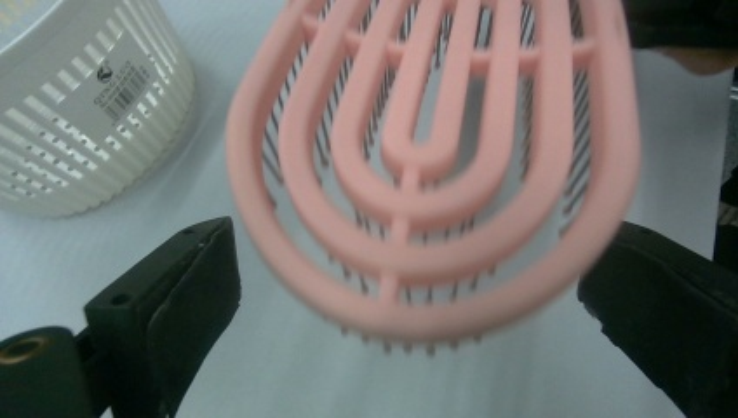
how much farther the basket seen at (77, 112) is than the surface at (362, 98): 9 cm
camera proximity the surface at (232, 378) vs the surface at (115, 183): the surface at (232, 378)
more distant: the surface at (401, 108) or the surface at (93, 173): the surface at (93, 173)
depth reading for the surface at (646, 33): 13 cm
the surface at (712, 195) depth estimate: 22 cm
